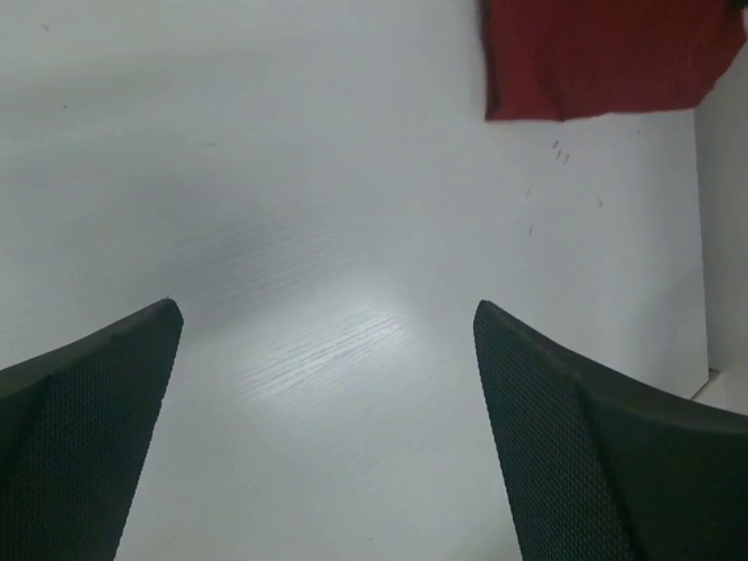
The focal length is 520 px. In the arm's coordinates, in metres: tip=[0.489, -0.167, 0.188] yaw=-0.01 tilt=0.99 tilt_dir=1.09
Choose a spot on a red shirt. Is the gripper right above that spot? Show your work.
Red shirt: at (601, 22)
Going straight down, the gripper lands at: (162, 268)
Offset right in the picture ≈ 0.300 m
Offset up in the picture ≈ 0.178 m
Picture right, in the arm's axes = (cos(yaw), sin(yaw)) = (cos(-0.01), sin(-0.01)) = (1.000, -0.010)
Picture up, in the arm's axes = (-sin(yaw), cos(yaw)) = (0.010, 1.000)
Move = offset right × picture right + offset up × picture up = 0.300 × (1.000, -0.010) + 0.178 × (0.010, 1.000) = (0.302, 0.175) m
Target = tip + move = (0.489, -0.167) + (0.302, 0.175) = (0.791, 0.008) m
Length of the move = √(0.302² + 0.175²) = 0.349 m
Lined up (within 0.02 m)? 0.349 ≥ 0.02, so no
